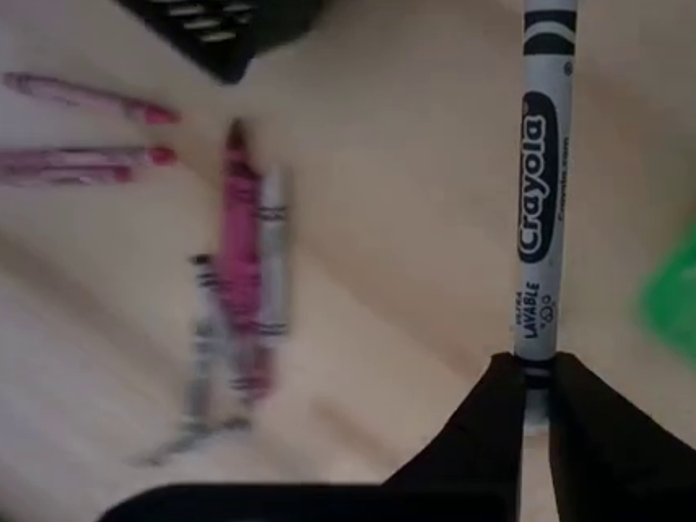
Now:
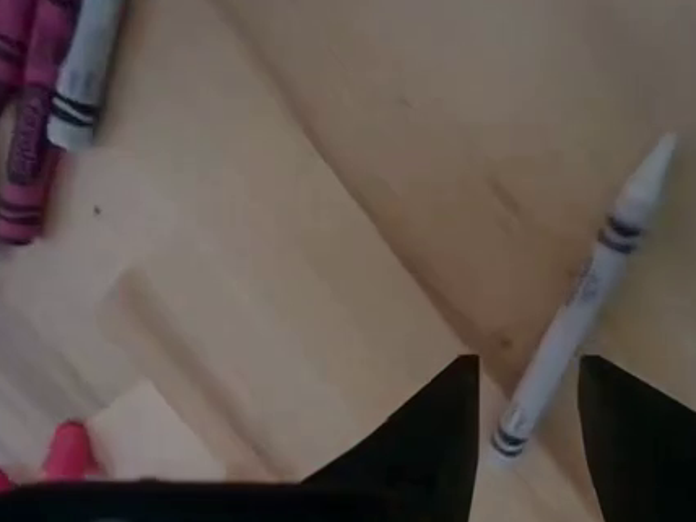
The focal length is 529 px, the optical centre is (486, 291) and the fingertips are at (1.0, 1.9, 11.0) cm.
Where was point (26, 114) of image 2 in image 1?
[253, 337]
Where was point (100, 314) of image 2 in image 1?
[309, 423]
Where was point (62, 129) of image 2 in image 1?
[269, 339]
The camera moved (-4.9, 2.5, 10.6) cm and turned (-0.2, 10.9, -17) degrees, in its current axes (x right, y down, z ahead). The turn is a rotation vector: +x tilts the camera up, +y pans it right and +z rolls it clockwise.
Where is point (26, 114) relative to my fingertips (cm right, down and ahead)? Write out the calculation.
Match in image 1: (253, 337)
Lens distortion: small
Without the rotation = (253, 337) rotated by (0.2, -10.9, 17) degrees = (118, 246)
Parallax in y = 246 - 114 = 132 px
Pixels from centre = 246 - 291 = -45 px
Depth = (focal length * move down - pixels from centre * move ahead) / parallax = (529 * 2.5 - (-45) * 10.6) / 132 = (1322.5 - (-477)) / 132 = 1799.5 / 132 = 13.6 cm
Right of the camera ≈ -12.0 cm
Down from the camera ≈ -4.6 cm
Offset = (right, down, depth) - fingertips = (-12.0, -4.6, 13.6) - (1.0, 1.9, 11.0) = (-13.0, -6.5, 2.6) cm
Would the fingertips close on that exact spot? no
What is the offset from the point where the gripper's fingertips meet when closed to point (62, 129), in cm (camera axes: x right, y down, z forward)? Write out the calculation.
Match in image 1: (269, 339)
Lens distortion: small
Without the rotation = (269, 339) rotated by (0.2, -10.9, 17) degrees = (136, 254)
Parallax in y = 254 - 129 = 125 px
Pixels from centre = 254 - 291 = -37 px
Depth = (focal length * move down - pixels from centre * move ahead) / parallax = (529 * 2.5 - (-37) * 10.6) / 125 = (1322.5 - (-392.2)) / 125 = 1714.7 / 125 = 13.7 cm
Right of the camera ≈ -11.2 cm
Down from the camera ≈ -4.3 cm
Offset = (right, down, depth) - fingertips = (-11.2, -4.3, 13.7) - (1.0, 1.9, 11.0) = (-12.2, -6.2, 2.7) cm
Would the fingertips close on that exact spot? no
